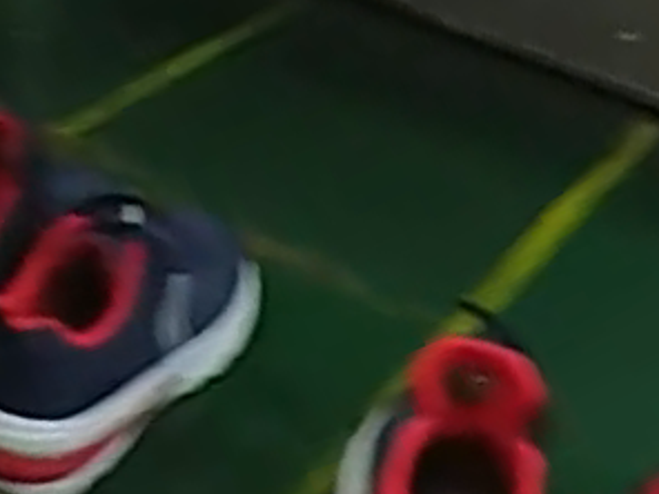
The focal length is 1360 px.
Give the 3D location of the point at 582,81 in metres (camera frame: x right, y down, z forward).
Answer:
(0.206, -0.136, 1.115)

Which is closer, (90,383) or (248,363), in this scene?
(90,383)

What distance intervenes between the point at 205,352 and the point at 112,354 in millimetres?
92

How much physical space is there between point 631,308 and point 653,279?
0.140 ft

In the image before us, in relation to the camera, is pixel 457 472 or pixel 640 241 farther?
pixel 640 241

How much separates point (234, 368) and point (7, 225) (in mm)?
156

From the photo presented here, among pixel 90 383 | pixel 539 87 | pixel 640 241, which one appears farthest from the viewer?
pixel 539 87

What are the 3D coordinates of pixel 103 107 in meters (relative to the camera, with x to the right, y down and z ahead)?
(-0.171, -0.105, 1.026)

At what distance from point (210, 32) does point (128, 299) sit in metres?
0.51

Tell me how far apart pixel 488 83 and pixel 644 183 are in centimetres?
15.4

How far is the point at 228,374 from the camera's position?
798 mm

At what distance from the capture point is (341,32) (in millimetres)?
1080

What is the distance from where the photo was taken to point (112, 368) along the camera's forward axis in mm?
704

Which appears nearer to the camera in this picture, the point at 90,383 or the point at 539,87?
the point at 90,383

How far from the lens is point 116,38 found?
1200 millimetres

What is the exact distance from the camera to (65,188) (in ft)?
2.70

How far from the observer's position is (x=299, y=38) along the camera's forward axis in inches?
42.16

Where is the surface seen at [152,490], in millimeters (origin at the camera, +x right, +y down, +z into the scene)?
(-100, 138, 766)

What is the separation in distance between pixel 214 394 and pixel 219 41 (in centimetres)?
43.6

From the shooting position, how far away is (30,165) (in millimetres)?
796

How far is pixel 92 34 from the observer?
1206 millimetres

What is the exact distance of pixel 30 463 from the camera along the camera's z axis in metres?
0.68

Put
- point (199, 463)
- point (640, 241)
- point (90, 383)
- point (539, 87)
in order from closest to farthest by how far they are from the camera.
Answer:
point (90, 383)
point (199, 463)
point (640, 241)
point (539, 87)
